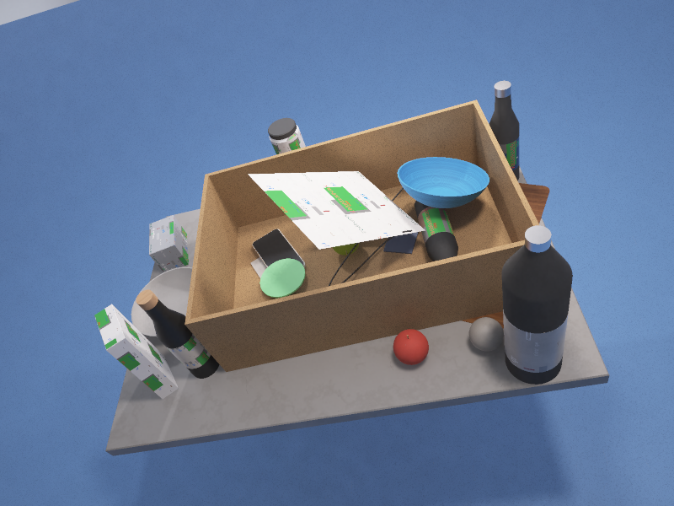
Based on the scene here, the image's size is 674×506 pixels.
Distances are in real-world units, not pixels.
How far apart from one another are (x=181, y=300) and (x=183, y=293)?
18 millimetres

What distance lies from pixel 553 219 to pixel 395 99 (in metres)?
1.087

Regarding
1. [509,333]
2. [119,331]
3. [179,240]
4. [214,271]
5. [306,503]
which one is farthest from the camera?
[306,503]

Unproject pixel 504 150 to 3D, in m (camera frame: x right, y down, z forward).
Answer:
(0.338, -0.207, 1.049)

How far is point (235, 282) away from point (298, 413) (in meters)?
0.358

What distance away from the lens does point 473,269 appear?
83.2 centimetres

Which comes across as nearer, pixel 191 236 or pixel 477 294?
pixel 477 294

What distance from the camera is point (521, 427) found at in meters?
1.411

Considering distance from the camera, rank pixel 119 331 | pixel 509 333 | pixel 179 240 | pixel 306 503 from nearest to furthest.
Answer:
pixel 509 333, pixel 119 331, pixel 179 240, pixel 306 503

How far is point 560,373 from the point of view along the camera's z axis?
83.0 centimetres

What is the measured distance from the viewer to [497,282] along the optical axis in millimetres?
864

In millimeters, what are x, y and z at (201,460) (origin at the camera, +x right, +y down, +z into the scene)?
(-415, 635, 1593)

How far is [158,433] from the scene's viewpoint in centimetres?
94.9

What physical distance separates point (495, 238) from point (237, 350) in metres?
0.547

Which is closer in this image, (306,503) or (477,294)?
(477,294)

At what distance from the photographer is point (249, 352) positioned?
3.132 ft

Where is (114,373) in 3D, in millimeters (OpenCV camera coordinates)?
(-818, 441, 1905)

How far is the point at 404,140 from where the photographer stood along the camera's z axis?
1.112 meters

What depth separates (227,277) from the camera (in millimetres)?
1104

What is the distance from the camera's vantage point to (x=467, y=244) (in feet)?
3.421

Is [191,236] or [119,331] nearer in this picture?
[119,331]

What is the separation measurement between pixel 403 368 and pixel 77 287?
1.853m

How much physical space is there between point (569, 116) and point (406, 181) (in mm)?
1436
